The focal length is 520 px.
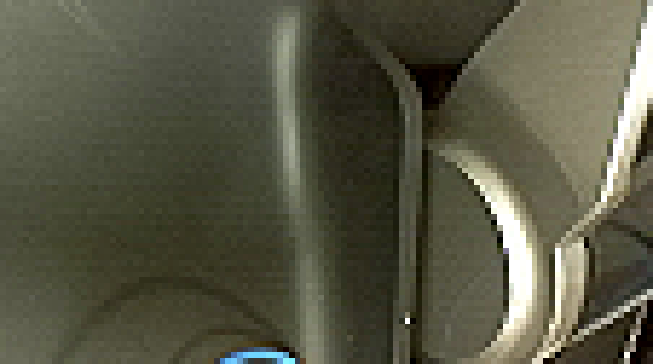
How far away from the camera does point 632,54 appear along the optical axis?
163 mm

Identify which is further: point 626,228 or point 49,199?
point 626,228

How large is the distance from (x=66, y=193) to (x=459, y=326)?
16.3 cm

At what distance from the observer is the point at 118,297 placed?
0.628 ft

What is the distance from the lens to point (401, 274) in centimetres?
22.2

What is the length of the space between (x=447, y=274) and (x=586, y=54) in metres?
0.098

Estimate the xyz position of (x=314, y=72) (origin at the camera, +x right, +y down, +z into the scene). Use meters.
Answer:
(-0.005, -0.045, 0.220)

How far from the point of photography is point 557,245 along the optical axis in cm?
18.3

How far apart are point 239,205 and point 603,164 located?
0.135m

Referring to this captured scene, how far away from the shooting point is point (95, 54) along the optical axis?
18.2cm

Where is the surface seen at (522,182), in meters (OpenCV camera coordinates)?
(0.071, 0.000, 0.190)

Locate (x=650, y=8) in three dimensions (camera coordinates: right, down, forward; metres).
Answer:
(0.096, -0.051, 0.160)

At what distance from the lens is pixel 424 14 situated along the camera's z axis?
0.990 ft

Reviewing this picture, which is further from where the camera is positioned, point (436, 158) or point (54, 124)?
point (436, 158)

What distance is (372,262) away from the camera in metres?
0.226

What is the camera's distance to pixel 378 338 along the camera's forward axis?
235 mm

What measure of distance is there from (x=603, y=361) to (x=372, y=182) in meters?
0.318

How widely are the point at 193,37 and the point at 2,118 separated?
72 mm

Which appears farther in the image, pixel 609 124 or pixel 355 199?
pixel 355 199

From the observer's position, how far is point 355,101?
8.44 inches

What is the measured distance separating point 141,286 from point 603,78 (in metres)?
0.178
